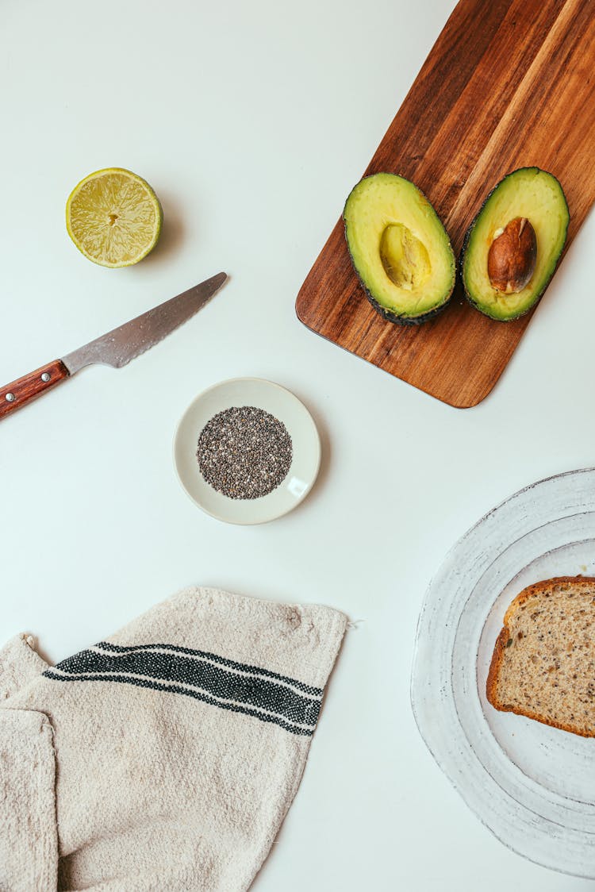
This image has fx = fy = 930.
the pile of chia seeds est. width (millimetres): 58
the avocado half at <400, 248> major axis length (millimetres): 89
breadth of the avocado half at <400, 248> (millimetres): 56
